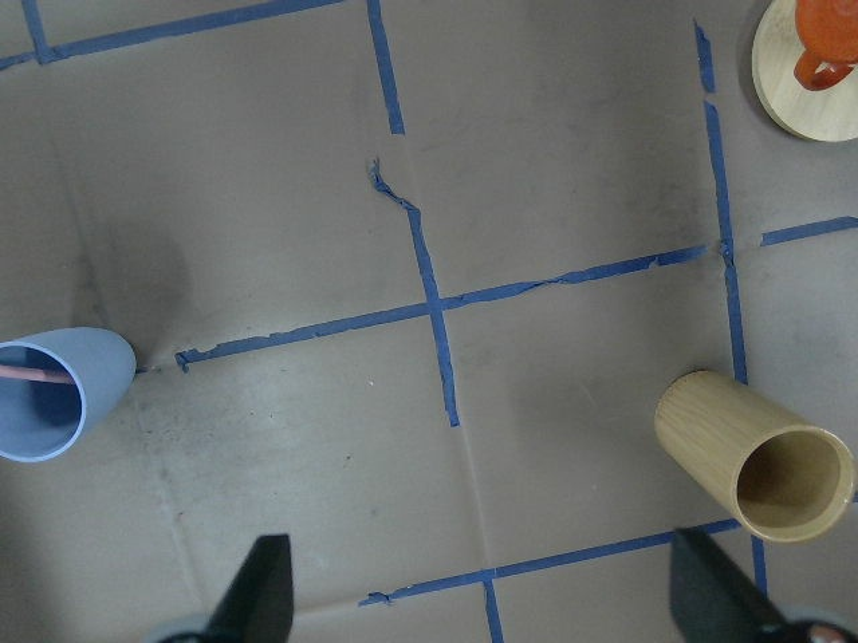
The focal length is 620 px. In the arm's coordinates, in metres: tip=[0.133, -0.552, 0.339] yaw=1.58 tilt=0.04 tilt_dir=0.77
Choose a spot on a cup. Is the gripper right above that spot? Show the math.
Cup: at (826, 23)
Spot straight below the gripper: (435, 342)
Gap right in the image ~ 0.210 m
Gap up in the image ~ 0.195 m
Image right, in the arm's axes = (cos(yaw), sin(yaw)) = (cos(1.58), sin(1.58)) = (-0.009, 1.000)
Image up, in the arm's axes = (-sin(yaw), cos(yaw)) = (-1.000, -0.009)
Move = gap right * image right + gap up * image up = 0.210 * (-0.009, 1.000) + 0.195 * (-1.000, -0.009) = (-0.197, 0.208) m
Target = tip + move = (0.133, -0.552) + (-0.197, 0.208) = (-0.064, -0.344) m
Distance to move = sqrt((-0.197)**2 + 0.208**2) = 0.286 m
Lined up (within 0.02 m)? 0.286 >= 0.02, so no
